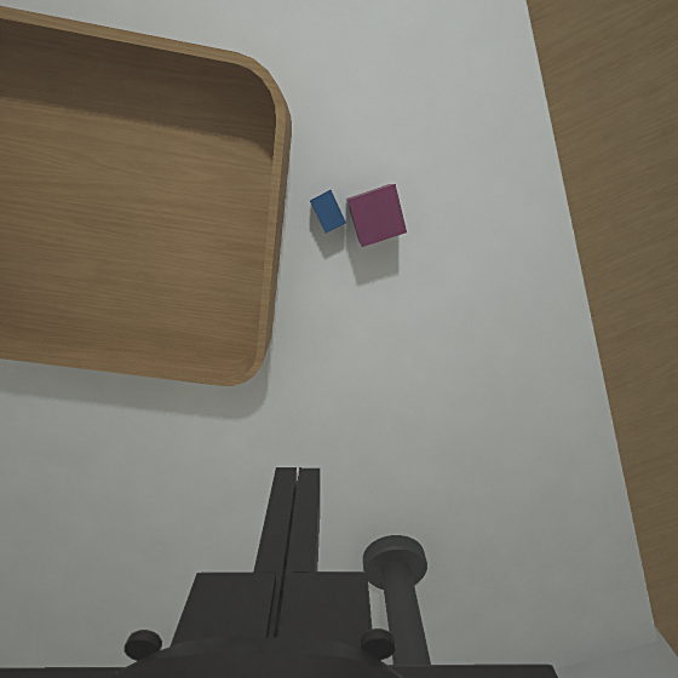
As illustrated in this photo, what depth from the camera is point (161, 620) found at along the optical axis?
58.0 cm

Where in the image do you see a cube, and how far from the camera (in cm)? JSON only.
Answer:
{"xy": [377, 214], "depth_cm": 32.4}

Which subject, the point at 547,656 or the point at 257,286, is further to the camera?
the point at 547,656

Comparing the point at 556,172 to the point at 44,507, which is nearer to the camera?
the point at 556,172

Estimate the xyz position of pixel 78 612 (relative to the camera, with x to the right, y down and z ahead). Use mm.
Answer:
(-395, 413, 568)

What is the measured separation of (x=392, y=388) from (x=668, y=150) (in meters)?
1.321

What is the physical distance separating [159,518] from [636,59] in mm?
1571

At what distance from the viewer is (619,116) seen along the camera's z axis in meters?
1.095

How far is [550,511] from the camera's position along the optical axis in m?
0.515

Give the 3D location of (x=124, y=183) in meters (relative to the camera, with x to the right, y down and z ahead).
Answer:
(-0.198, -0.143, 0.345)

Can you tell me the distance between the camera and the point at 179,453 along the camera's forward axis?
463 millimetres

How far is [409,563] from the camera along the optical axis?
0.518 metres

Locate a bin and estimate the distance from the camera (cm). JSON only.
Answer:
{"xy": [137, 201], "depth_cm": 35.1}

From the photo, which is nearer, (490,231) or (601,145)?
(490,231)

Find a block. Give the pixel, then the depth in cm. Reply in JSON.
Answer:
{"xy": [327, 211], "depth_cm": 33.5}

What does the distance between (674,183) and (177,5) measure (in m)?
1.476

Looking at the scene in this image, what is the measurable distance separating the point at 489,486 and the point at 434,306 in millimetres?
266

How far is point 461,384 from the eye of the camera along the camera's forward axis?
437 millimetres

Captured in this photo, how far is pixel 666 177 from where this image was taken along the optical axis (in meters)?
1.160

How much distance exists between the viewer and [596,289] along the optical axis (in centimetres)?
129.1
